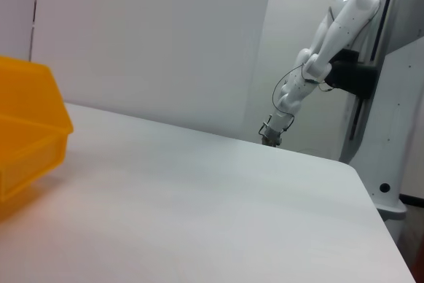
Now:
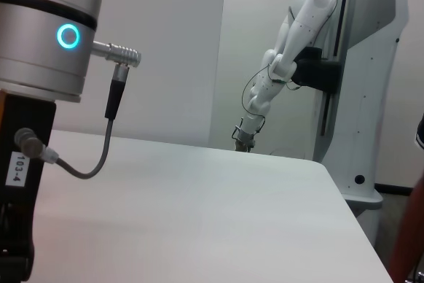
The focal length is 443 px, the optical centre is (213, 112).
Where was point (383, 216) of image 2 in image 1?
[405, 228]
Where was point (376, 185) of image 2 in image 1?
[401, 196]
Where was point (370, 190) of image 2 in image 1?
[394, 200]
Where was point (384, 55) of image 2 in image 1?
[423, 64]
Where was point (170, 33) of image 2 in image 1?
[211, 24]
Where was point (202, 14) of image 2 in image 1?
[244, 7]
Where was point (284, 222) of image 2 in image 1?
[309, 217]
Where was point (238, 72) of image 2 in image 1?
[271, 69]
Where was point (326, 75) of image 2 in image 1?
[361, 79]
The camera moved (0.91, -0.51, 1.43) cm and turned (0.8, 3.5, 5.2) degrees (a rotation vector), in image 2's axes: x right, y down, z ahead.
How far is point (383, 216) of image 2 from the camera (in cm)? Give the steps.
In image 1: (405, 228)
Lens distortion: small
With the camera's turn undone = (405, 228) rotated by (-0.8, -3.5, -5.2) degrees = (384, 215)
Parallax in x = 384 - 383 = 1 px, too small to triangulate
Estimated depth ~ 263.3 cm
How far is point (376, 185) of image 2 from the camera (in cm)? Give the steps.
In image 1: (401, 196)
Lens distortion: small
With the camera's turn undone = (401, 196) rotated by (-0.8, -3.5, -5.2) degrees = (377, 184)
Parallax in x = 377 - 376 = 1 px, too small to triangulate
Estimated depth ~ 290.4 cm
